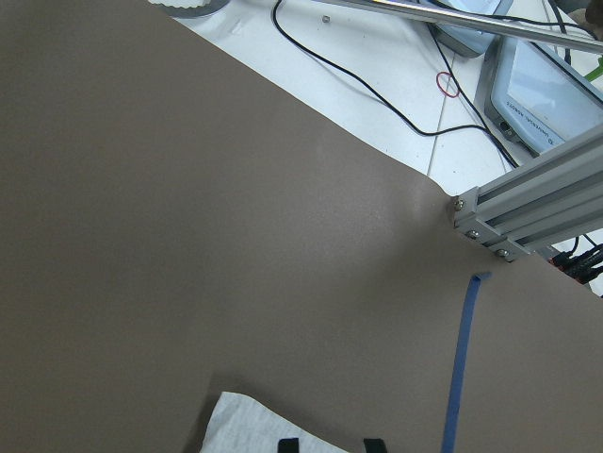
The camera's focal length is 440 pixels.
### Depth to the surface at [501, 133], please. A rough figure will do. Answer in a sentence.
It's roughly 622mm from the lens.

### Using depth, how far is the surface at [89, 188] from the surface at [168, 167]? A rough figure will do. Tell me briefly.
About 47mm apart.

### Now find how far the surface at [35, 65] is from the surface at [327, 350]. A rough figure will do. Answer in a sentence.
I get 241mm.

### How far is the surface at [35, 65] from where the picture was taken? A rough figure will do. Tell me briefly.
Estimated at 252mm.

### From the camera, how far is the surface at [576, 203]? A rough figure will do. Answer in a sentence.
It's roughly 290mm from the lens.

